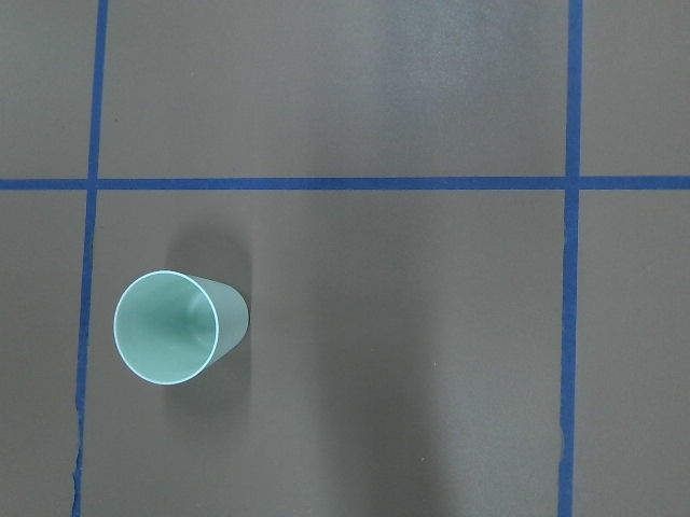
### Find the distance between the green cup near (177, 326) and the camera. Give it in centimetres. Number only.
41.2

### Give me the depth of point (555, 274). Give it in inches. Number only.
14.7

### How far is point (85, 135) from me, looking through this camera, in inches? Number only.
17.7

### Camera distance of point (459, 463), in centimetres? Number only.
38.1

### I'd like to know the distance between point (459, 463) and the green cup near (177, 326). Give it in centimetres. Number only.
25.0

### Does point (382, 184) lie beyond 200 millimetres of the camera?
Yes.

